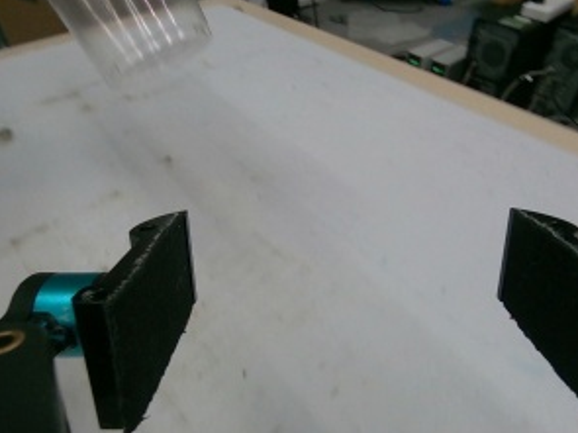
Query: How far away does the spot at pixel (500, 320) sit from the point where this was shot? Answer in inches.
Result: 8.7 in
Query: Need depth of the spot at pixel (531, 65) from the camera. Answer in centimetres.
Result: 135.9 cm
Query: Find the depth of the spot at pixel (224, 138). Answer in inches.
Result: 14.1 in
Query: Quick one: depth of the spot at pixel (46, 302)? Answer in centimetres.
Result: 7.3 cm
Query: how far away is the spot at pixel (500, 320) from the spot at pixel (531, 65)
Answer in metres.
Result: 1.434 m
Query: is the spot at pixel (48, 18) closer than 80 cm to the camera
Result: No
